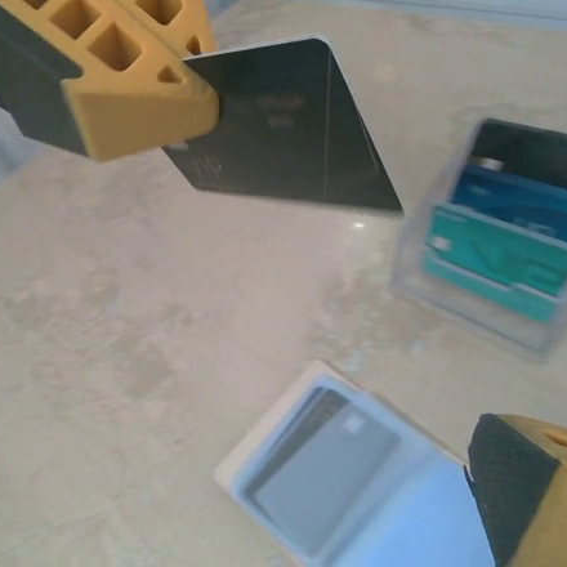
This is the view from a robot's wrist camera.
Prompt: The gripper should steer clear of the black credit card at (284, 142). Does that mean moving down or up in the image?
A) down B) up
Response: A) down

Prompt: Which side of the gripper jaws is the black credit card at (284, 142) on in the image, right or left?
A) right B) left
Response: A) right

Prompt: Toward the black credit card at (284, 142): must the card holder at (509, 235) shift left or right in the frame?
A) left B) right
Response: A) left

Prompt: What depth direction, closer to the camera or farther from it, takes the card holder at (509, 235) to the black credit card at (284, 142)?
A) farther B) closer
Response: B) closer

Prompt: In image coordinates, must the black credit card at (284, 142) move up or down to reach the card holder at (509, 235)?
A) down B) up
Response: A) down

